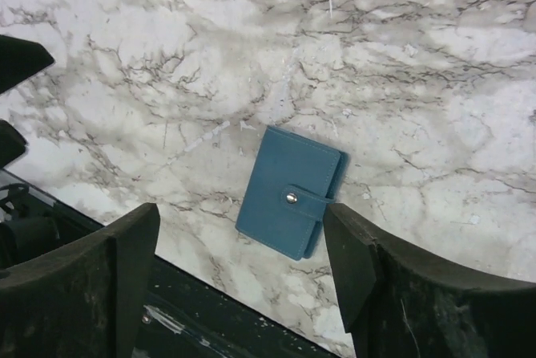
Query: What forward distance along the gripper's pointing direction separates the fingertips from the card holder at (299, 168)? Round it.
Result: ~11 cm
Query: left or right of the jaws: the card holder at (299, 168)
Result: right
